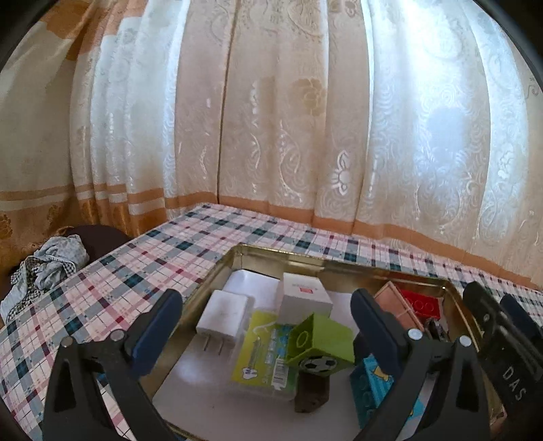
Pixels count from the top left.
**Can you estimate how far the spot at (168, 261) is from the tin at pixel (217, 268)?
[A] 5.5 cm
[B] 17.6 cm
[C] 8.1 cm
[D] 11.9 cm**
D

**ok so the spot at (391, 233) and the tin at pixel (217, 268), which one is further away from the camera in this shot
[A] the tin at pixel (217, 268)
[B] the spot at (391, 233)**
B

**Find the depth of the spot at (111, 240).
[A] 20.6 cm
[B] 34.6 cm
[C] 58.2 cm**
C

